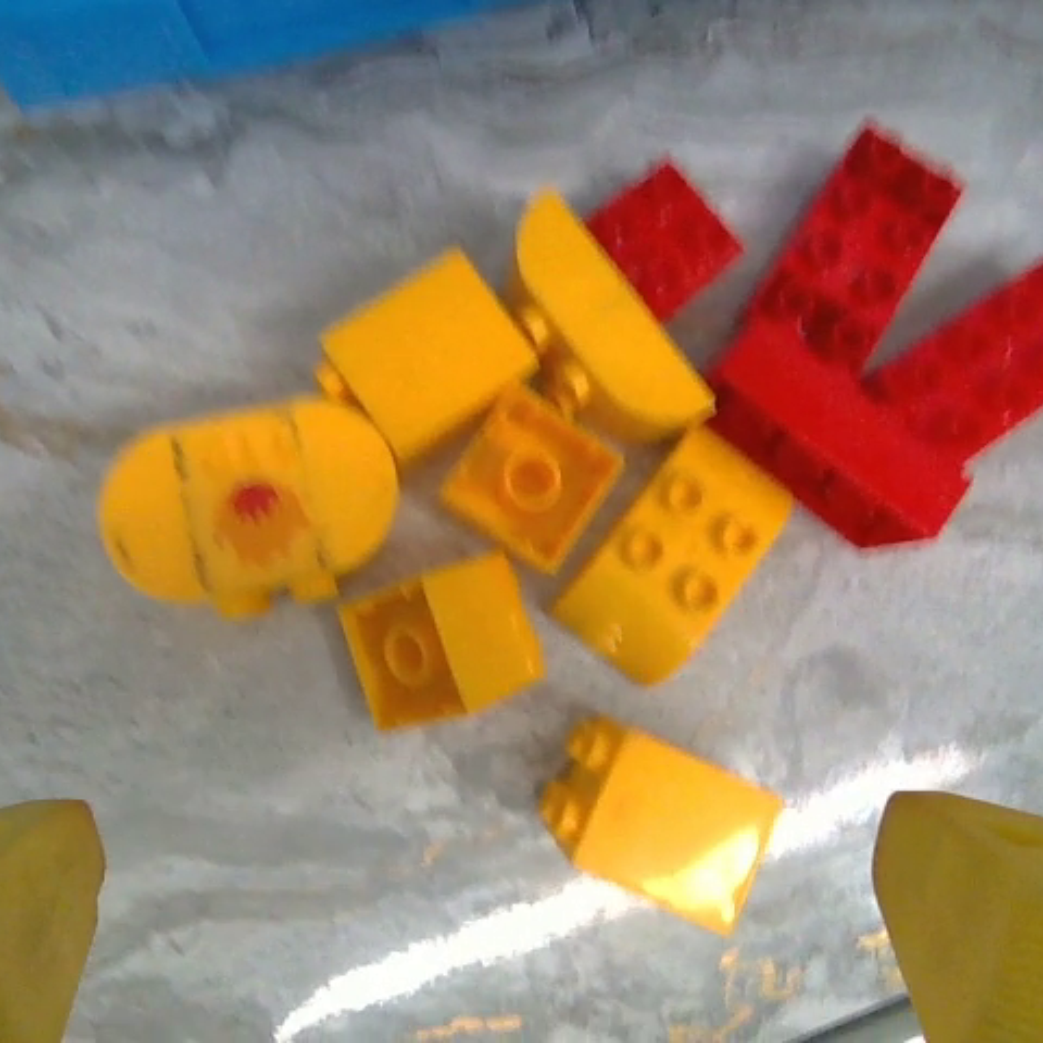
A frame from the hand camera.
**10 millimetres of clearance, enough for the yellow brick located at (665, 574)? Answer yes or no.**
No

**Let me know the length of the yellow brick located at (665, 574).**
Roughly 59 millimetres.

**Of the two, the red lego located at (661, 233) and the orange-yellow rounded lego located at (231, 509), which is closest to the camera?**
I'd say the orange-yellow rounded lego.

